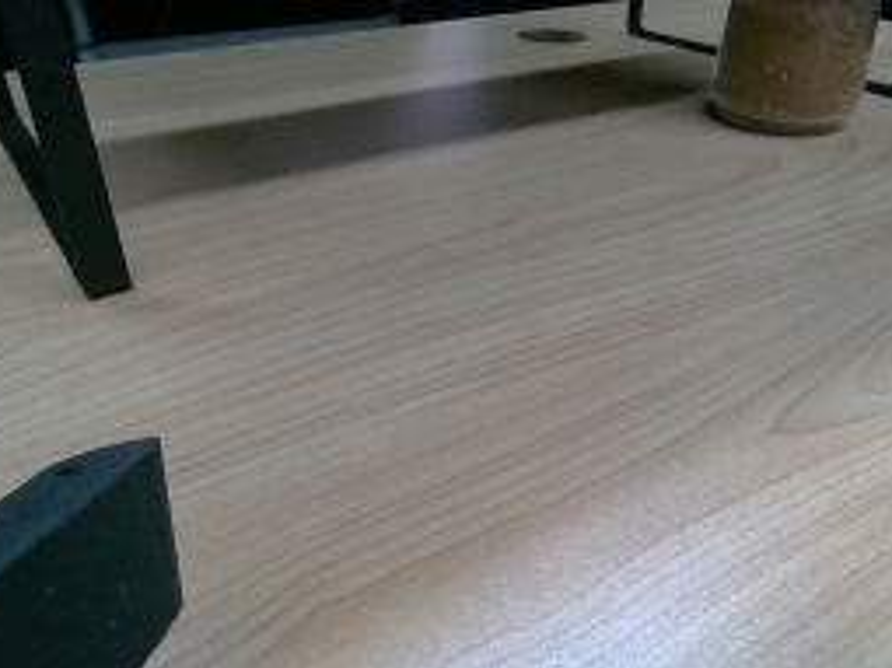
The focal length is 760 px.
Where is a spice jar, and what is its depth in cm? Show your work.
Position in the image: (795, 43)
Edge pixels: (718, 66), (865, 66)
Apparent size = 865 − 718 = 147 px
True size ≈ 8.1 cm
Depth = focal length × true size ÷ apparent size = 760 × 8.1 ÷ 147 = 41.9 cm
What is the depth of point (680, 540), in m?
0.194
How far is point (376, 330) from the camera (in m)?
0.272
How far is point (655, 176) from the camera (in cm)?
39.6
